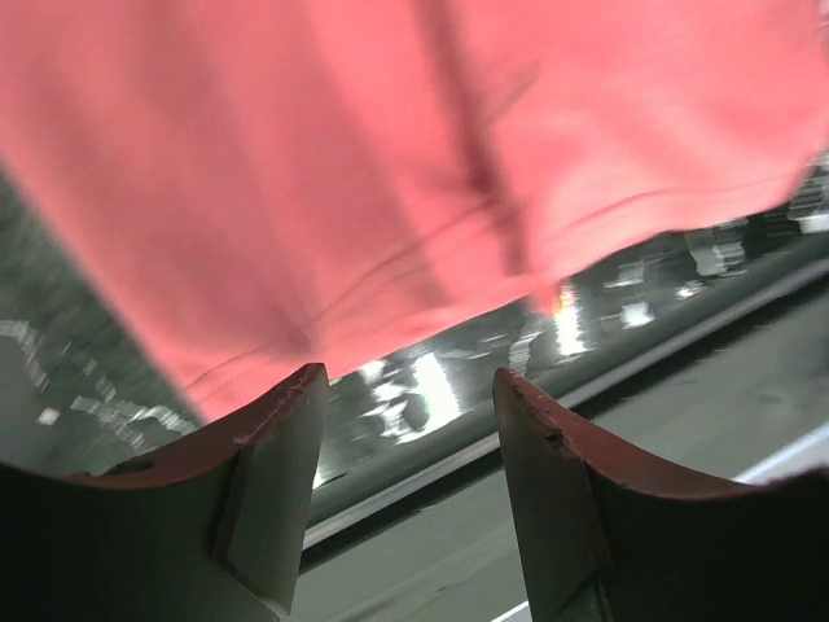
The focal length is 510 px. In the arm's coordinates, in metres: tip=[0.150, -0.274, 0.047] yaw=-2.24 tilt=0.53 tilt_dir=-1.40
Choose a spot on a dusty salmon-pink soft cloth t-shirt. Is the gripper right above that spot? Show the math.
Dusty salmon-pink soft cloth t-shirt: pixel (286, 184)
Going straight down, the gripper lands at: (383, 341)
Gap right in the image ≈ -0.026 m
Gap up in the image ≈ 0.054 m
Image right, in the arm's axes = (cos(yaw), sin(yaw)) = (cos(-2.24), sin(-2.24)) = (-0.620, -0.784)
Image up, in the arm's axes = (-sin(yaw), cos(yaw)) = (0.784, -0.620)
Move = gap right × image right + gap up × image up = -0.026 × (-0.620, -0.784) + 0.054 × (0.784, -0.620) = (0.058, -0.013) m
Goal = tip + move = (0.150, -0.274) + (0.058, -0.013) = (0.208, -0.287) m
Distance to move = √(0.058² + (-0.013)²) = 0.059 m
Lined up (within 0.02 m)? 0.059 ≥ 0.02, so no
